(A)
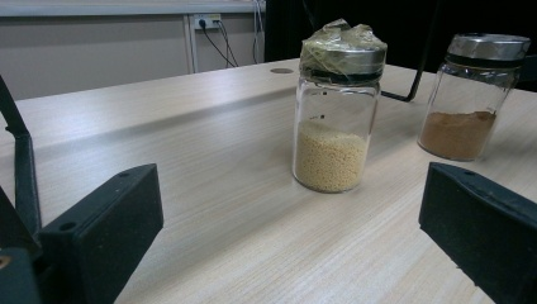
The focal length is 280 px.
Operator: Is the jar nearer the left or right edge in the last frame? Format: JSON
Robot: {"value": "right"}
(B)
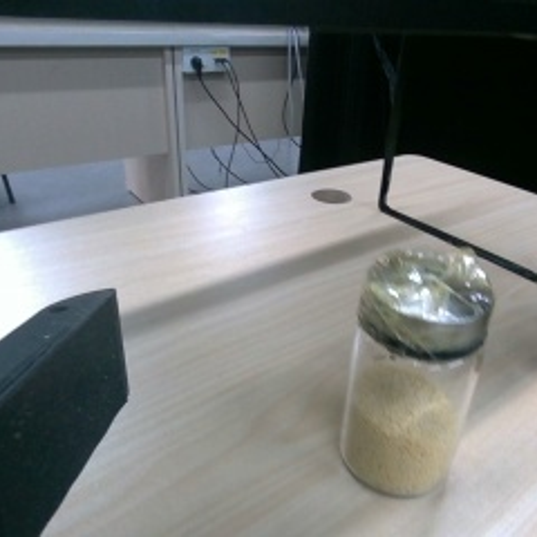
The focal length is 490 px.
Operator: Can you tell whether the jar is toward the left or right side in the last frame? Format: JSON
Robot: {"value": "right"}
